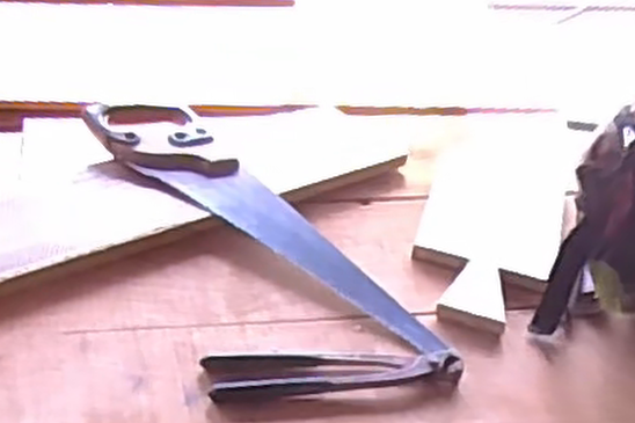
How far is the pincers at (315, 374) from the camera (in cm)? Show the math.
Opposite edges: (209, 379), (462, 369)
True span ≈ 21.3 cm
Apparent span = √((462 - 209)² + (379 - 369)²) = 253 px
Focal length ≈ 930 px
Distance = focal length · true span / apparent span = 930 · 21.3 / 253 = 78.3 cm
